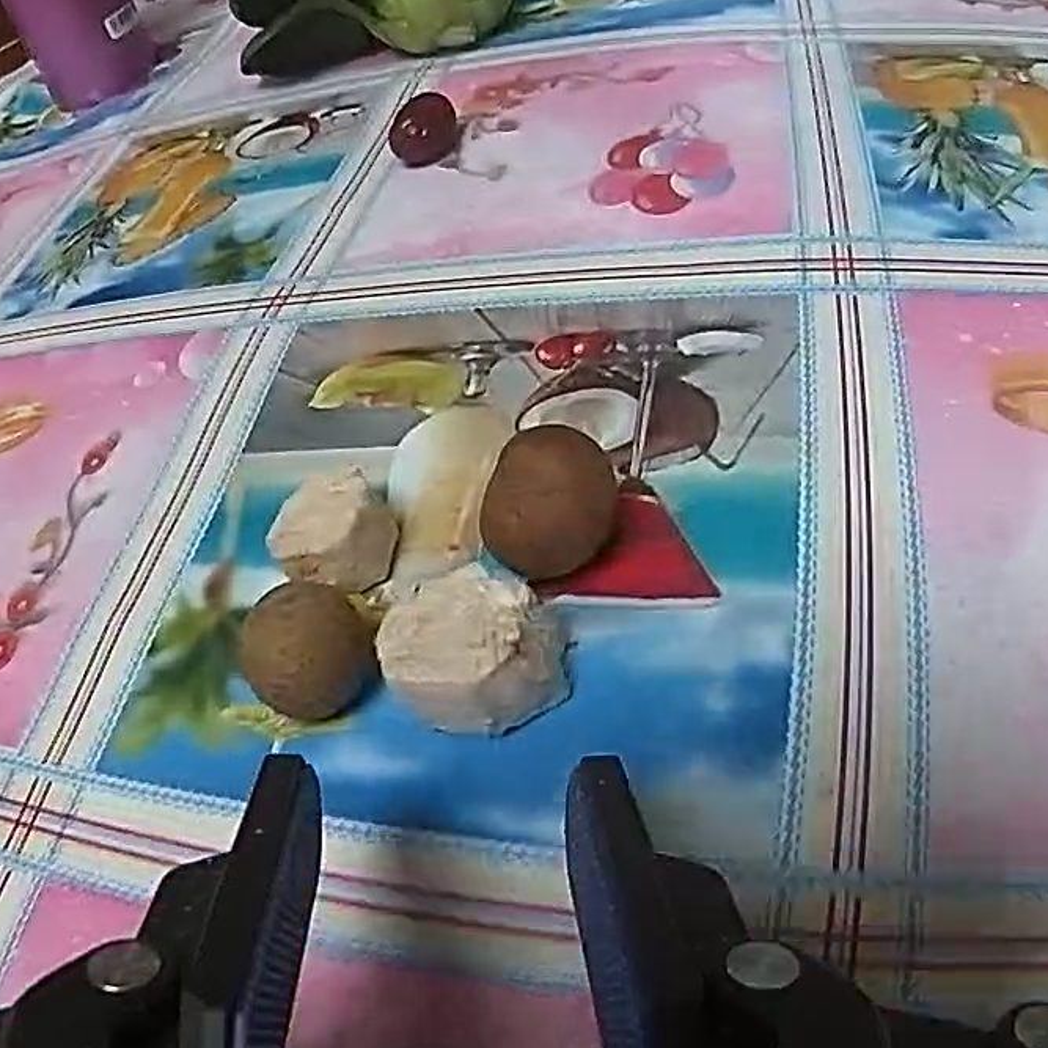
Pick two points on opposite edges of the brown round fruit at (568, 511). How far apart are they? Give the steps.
True span ≈ 2.2 cm
Edges: (491, 476), (612, 532)
Span in the image = √((612 - 491)² + (532 - 476)²) = 133 px
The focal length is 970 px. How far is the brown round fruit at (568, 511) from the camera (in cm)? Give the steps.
Distance = focal length · true span / span in the image = 970 · 2.2 / 133 = 16.0 cm
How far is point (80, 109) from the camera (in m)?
0.450
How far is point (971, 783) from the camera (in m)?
0.124
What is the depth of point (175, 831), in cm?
15.8
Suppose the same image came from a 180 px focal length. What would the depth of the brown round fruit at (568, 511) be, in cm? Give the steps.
Distance = focal length · true span / span in the image = 180 · 2.2 / 133 = 3.0 cm
